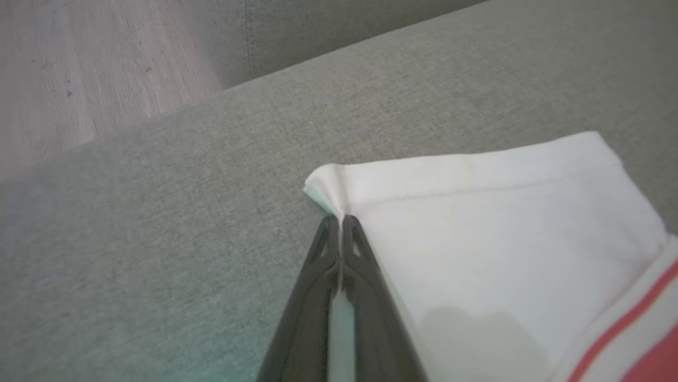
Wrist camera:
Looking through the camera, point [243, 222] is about 105mm away.
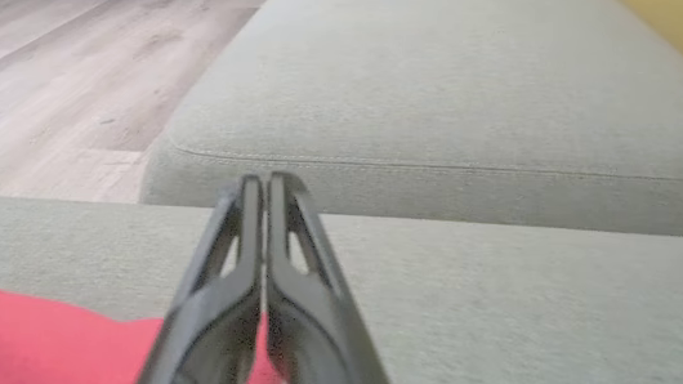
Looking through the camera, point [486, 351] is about 279mm away.
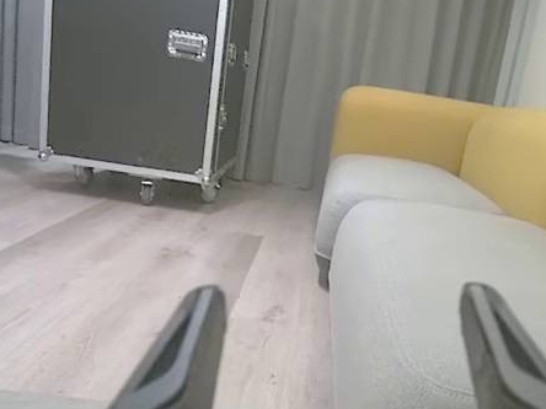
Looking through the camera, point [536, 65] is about 2917mm away.
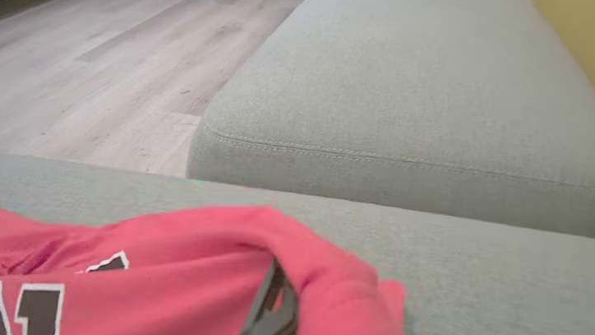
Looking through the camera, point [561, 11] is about 930mm away.
